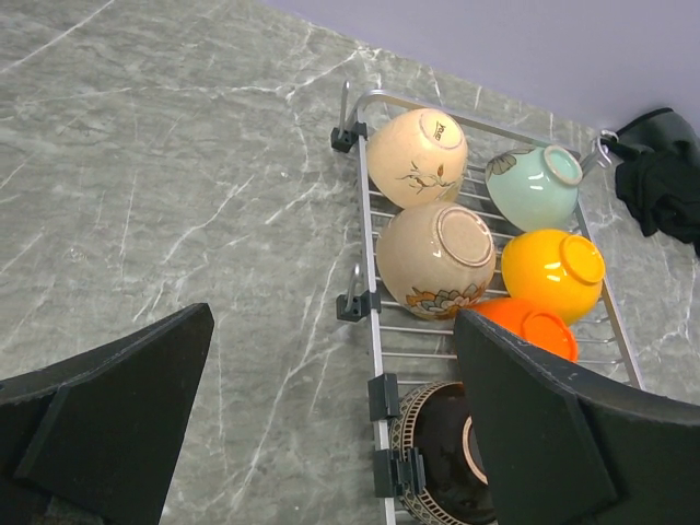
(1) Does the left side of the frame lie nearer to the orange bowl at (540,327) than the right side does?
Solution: no
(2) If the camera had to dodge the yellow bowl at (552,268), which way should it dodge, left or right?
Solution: left
